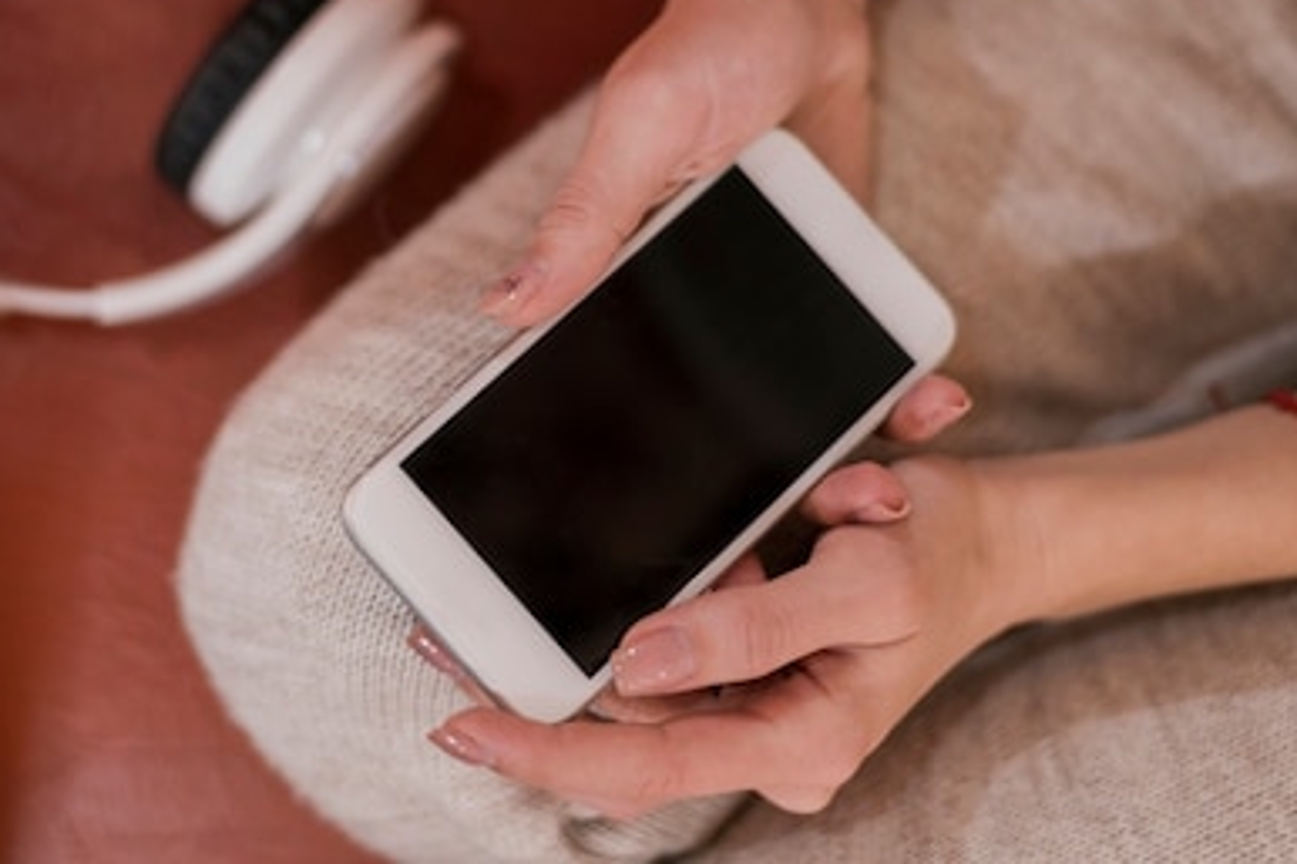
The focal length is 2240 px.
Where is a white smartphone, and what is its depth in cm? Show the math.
Location: (646, 428)
Edge pixels: (425, 623), (875, 226)
Apparent size = sqrt((875 - 425)^2 + (623 - 226)^2) = 600 px
Actual size: about 13.1 cm
Depth = focal length * actual size / apparent size = 2240 * 13.1 / 600 = 48.9 cm
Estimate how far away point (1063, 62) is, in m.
0.553
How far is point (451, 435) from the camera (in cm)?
47.9
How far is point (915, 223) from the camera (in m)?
0.538
